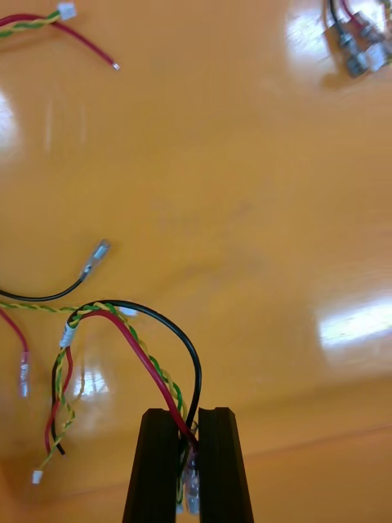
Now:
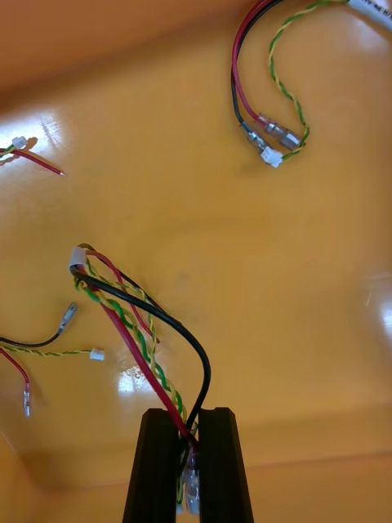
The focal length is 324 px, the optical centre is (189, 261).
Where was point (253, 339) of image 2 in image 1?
[310, 287]
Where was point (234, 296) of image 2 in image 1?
[297, 233]
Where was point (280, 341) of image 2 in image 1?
[337, 290]
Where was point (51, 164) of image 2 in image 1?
[103, 49]
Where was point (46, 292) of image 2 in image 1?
[71, 223]
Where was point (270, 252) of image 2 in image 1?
[341, 183]
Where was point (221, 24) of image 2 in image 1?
out of view
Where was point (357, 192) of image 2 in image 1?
out of view
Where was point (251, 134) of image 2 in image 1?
[343, 37]
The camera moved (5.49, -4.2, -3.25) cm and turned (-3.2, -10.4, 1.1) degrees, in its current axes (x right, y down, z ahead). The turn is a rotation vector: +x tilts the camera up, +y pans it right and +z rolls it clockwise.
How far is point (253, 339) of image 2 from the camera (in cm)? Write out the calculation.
In image 1: (310, 287)
Lens distortion: small
With the camera's turn undone = (310, 287) rotated by (3.2, 10.4, -1.1) degrees = (383, 267)
Shift in x = 383 - 253 = 130 px
Pixels from centre = 383 - 189 = 194 px
Depth = (focal length * move right - pixels from centre * move ahead) / shift = (324 * 5.49 - 194 * (-3.25)) / 130 = (1778.76 - (-630.5)) / 130 = 2409.26 / 130 = 18.5 cm
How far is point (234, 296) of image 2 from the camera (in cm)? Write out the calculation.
In image 1: (297, 233)
Lens distortion: small
With the camera's turn undone = (297, 233) rotated by (3.2, 10.4, -1.1) degrees = (368, 209)
Shift in x = 368 - 234 = 134 px
Pixels from centre = 368 - 189 = 179 px
Depth = (focal length * move right - pixels from centre * move ahead) / shift = (324 * 5.49 - 179 * (-3.25)) / 134 = (1778.76 - (-581.75)) / 134 = 2360.51 / 134 = 17.6 cm
